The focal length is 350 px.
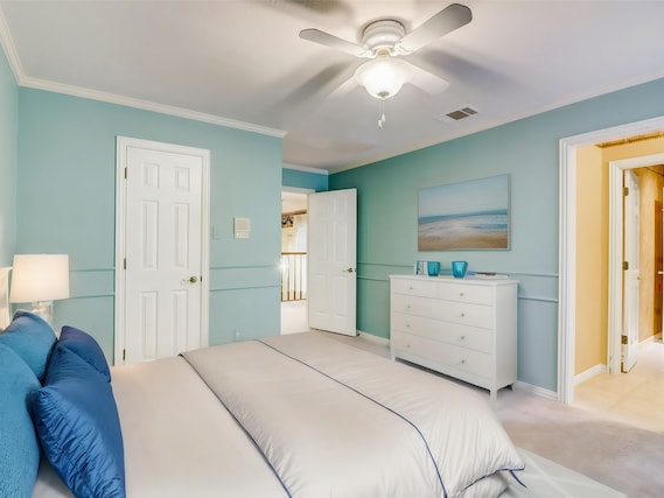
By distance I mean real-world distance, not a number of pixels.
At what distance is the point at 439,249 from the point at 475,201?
65cm

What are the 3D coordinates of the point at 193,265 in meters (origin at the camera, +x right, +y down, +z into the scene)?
(-1.33, 0.16, 3.33)

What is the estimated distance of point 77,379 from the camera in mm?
1173

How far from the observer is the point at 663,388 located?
3257 mm

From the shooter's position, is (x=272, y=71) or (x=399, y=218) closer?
(x=272, y=71)

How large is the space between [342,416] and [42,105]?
315 centimetres

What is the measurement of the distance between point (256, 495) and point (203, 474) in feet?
0.59

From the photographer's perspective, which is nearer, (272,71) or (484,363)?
(272,71)

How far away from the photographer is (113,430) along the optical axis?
1.09 metres

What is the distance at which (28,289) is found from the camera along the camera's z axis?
2094 mm

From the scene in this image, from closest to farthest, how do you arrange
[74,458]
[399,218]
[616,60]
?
[74,458] < [616,60] < [399,218]

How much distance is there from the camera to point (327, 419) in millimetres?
1312

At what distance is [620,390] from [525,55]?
2.99 m

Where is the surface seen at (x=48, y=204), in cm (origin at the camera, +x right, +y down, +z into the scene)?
(-221, -35, 268)

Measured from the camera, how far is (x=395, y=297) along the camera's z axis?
3879 millimetres

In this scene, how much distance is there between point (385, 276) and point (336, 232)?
3.27 ft

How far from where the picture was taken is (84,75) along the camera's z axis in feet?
8.27

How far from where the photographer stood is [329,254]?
5.26m

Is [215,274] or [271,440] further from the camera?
[215,274]

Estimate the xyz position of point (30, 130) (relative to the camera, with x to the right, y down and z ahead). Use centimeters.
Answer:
(-230, -91, 261)

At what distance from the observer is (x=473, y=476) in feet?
4.47

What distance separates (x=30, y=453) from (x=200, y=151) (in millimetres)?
2900

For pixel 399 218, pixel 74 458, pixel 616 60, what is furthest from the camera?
pixel 399 218
